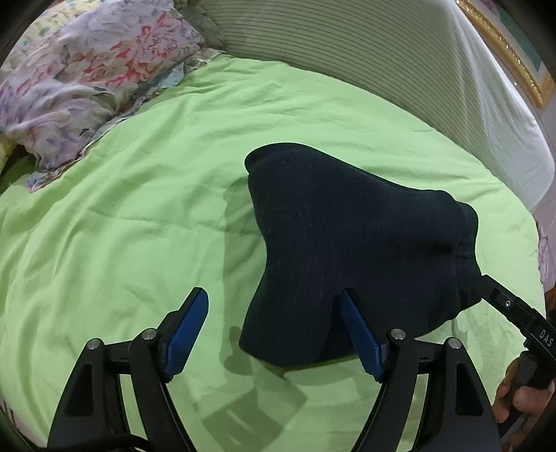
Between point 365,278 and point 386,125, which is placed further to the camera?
point 386,125

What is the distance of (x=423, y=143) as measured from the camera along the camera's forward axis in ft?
1.10

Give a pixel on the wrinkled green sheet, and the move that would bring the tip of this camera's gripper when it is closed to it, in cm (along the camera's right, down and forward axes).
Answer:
(122, 226), offset (-15.9, -4.1, 5.0)

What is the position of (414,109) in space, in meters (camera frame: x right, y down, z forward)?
(0.320, -0.286, 0.354)

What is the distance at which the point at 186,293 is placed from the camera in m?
0.17

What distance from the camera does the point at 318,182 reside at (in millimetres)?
145

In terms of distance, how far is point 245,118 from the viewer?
0.893ft

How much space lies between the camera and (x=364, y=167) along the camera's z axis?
0.892ft

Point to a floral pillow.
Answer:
(87, 70)

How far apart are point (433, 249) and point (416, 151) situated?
0.27 metres

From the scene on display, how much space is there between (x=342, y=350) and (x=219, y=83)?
0.41m

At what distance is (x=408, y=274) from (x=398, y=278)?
13mm

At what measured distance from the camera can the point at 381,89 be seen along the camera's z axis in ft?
1.13

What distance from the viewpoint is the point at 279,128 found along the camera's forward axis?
27.5 cm

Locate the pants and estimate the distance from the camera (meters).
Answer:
(348,250), 0.136 meters

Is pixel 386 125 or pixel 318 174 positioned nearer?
pixel 318 174

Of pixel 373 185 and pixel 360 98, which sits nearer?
pixel 373 185

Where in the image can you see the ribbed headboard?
(348, 52)

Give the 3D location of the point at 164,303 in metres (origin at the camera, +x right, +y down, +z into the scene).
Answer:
(-0.097, 0.062, 0.162)

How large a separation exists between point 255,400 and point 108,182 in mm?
273

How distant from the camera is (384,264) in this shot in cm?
14.3
